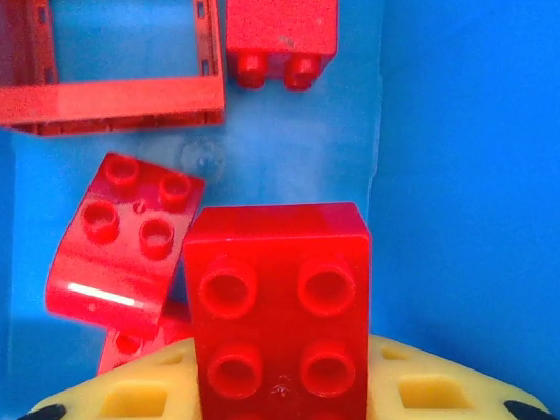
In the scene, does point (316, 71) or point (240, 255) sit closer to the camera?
point (240, 255)

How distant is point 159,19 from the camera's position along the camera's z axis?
5.52 inches

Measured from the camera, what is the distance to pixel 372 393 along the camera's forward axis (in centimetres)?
6.7

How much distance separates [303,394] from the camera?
0.068 m

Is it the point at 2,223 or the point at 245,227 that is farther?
the point at 2,223

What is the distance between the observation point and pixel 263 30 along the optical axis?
114 millimetres

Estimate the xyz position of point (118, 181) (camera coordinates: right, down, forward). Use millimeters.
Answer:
(-46, -8, 115)

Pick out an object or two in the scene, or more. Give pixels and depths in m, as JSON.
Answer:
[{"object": "red brick", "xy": [279, 318], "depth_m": 0.065}]

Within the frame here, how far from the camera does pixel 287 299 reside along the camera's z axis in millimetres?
64

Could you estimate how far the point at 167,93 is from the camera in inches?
4.37

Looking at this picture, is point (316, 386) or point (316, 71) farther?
point (316, 71)

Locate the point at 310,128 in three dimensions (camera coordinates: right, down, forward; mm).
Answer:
(11, -29, 148)

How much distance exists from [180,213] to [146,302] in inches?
1.04

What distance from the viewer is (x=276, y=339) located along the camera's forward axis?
6.6cm

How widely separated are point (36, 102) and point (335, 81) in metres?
0.095

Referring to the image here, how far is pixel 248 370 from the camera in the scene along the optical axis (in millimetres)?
66

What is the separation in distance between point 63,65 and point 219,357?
121 mm

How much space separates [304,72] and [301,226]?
0.238 feet
